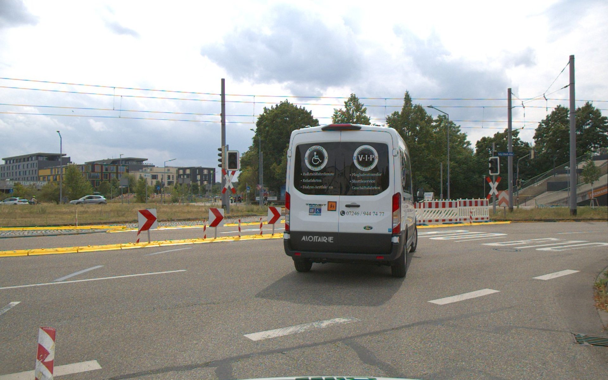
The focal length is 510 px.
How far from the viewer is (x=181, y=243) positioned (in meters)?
13.5

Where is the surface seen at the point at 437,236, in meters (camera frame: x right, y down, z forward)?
(4.13, 1.53, 16.46)

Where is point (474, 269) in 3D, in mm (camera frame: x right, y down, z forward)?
(3137, 1491, 9705)

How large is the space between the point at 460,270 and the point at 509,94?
30953 mm

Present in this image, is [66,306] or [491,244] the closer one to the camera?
[66,306]

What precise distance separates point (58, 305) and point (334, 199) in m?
4.10

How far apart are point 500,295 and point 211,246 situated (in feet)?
24.7

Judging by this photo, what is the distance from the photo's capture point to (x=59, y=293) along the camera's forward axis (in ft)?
23.8

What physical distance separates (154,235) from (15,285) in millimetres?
7886

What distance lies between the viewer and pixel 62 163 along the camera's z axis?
73106mm

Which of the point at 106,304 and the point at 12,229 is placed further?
the point at 12,229

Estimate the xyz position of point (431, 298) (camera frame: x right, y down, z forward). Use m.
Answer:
(1.72, 1.51, 7.21)

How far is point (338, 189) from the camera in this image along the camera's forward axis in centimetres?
806

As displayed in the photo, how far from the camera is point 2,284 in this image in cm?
781

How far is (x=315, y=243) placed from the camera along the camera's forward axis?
825 centimetres

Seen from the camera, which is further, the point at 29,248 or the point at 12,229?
the point at 12,229

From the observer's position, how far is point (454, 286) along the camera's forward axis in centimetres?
803

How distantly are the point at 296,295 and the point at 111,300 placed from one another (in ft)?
8.58

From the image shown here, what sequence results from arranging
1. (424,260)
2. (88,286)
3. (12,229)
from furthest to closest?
(12,229), (424,260), (88,286)

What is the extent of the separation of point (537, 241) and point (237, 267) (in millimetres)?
10077

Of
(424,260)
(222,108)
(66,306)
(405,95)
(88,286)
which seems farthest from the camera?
(405,95)

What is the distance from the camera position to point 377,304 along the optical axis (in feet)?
22.8

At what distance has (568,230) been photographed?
1968 centimetres
